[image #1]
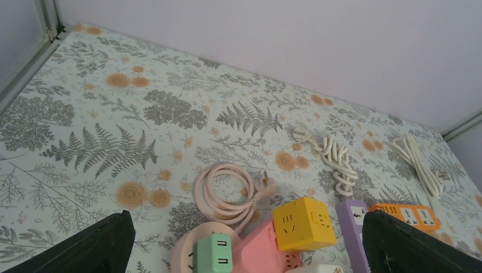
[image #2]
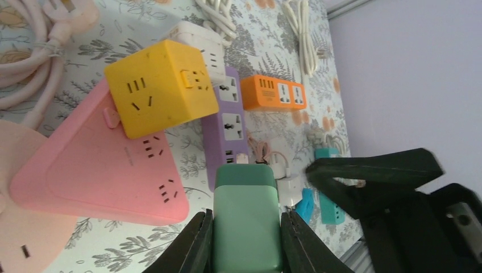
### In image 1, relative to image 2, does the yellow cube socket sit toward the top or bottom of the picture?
bottom

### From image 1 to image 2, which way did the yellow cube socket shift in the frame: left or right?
left

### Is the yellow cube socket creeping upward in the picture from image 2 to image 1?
no

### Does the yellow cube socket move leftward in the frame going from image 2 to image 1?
no

